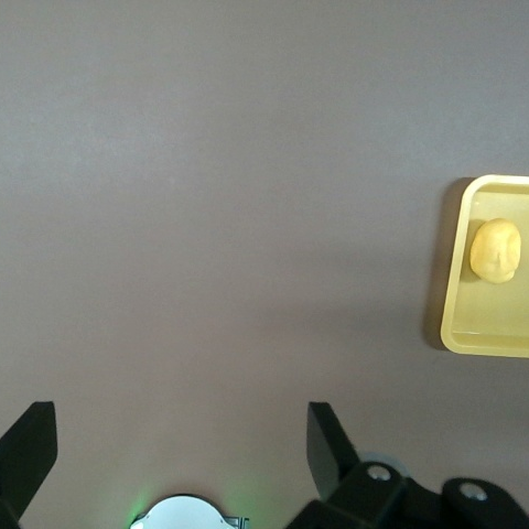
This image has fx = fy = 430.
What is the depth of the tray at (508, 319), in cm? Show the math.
True span ≈ 25.7 cm
Edge pixels: (499, 355), (506, 175)
Span in pixels = √((506 - 499)² + (355 - 175)²) = 180 px
Depth = focal length · true span / span in pixels = 430 · 25.7 / 180 = 61.4 cm
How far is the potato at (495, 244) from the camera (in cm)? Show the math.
True span ≈ 8.8 cm
Edge pixels: (492, 282), (497, 219)
Span in pixels = √((497 - 492)² + (282 - 219)²) = 63 px
Depth = focal length · true span / span in pixels = 430 · 8.8 / 63 = 60.1 cm
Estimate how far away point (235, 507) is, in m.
0.701
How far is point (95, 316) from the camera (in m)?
0.659
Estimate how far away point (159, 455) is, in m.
0.693
